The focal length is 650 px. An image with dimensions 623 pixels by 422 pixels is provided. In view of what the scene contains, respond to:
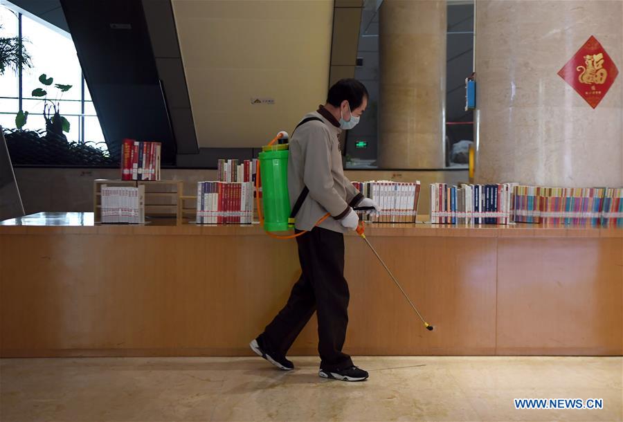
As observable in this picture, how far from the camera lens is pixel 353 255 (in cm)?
413

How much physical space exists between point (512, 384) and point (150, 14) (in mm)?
5818

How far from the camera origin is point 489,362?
159 inches

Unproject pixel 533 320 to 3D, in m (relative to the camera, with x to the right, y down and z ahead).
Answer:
(1.41, 0.70, 4.16)

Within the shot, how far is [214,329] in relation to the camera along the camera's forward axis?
4.12m

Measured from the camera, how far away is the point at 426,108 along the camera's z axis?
11375 mm

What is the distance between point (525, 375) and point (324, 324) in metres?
1.23

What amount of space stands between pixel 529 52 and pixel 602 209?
125 cm

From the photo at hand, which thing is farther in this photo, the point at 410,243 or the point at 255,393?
the point at 410,243

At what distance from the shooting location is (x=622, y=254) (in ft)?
13.8

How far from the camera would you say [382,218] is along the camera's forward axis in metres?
4.37

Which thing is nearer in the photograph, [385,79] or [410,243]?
[410,243]

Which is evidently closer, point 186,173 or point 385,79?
point 186,173

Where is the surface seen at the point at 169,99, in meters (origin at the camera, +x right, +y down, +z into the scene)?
(-1.89, -1.50, 8.75)

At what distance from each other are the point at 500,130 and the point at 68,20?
579cm

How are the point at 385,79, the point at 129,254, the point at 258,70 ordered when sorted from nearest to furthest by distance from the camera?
the point at 129,254 < the point at 258,70 < the point at 385,79

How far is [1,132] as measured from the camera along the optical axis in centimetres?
784

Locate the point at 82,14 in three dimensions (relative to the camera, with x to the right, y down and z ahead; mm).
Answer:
(-2836, -2441, 8102)

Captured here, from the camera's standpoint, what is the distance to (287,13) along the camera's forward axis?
7746 mm

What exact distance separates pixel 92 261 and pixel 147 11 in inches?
167

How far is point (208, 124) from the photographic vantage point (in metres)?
9.45

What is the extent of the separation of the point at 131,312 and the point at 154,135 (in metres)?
6.18

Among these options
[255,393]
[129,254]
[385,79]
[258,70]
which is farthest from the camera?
[385,79]
